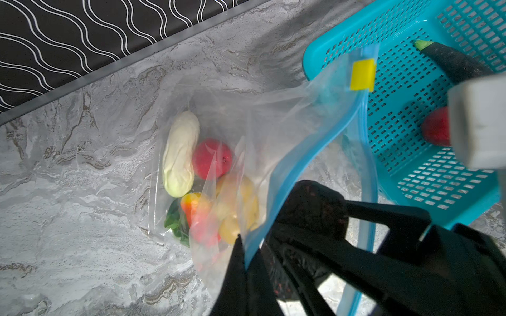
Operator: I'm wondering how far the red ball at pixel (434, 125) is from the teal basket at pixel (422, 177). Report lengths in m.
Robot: 0.080 metres.
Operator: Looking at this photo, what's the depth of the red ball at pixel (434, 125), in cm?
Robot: 28.1 centimetres.
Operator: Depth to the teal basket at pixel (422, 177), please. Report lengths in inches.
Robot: 10.8 inches.
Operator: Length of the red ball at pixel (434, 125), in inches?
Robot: 2.0 inches.
